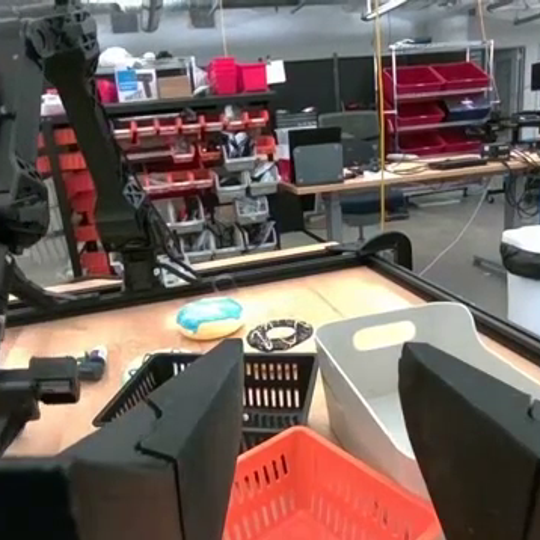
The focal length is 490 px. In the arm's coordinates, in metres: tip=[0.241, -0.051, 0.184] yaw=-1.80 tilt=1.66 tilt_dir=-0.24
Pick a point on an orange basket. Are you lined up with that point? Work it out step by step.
Orange basket: at (308, 497)
Spot straight below the gripper: below the picture
Offset right in the picture ~ -0.005 m
Offset up in the picture ~ 0.151 m
Picture right, in the arm's axes = (cos(yaw), sin(yaw)) = (cos(-1.80), sin(-1.80)) = (-0.227, -0.974)
Picture up, in the arm's axes = (-sin(yaw), cos(yaw)) = (0.974, -0.227)
Move = offset right * picture right + offset up * picture up = -0.005 * (-0.227, -0.974) + 0.151 * (0.974, -0.227) = (0.148, -0.029) m
Target = tip + move = (0.241, -0.051) + (0.148, -0.029) = (0.389, -0.080) m
Length of the move = sqrt(0.148**2 + (-0.029)**2) = 0.151 m
Lined up (within 0.02 m)? 0.151 >= 0.02, so no
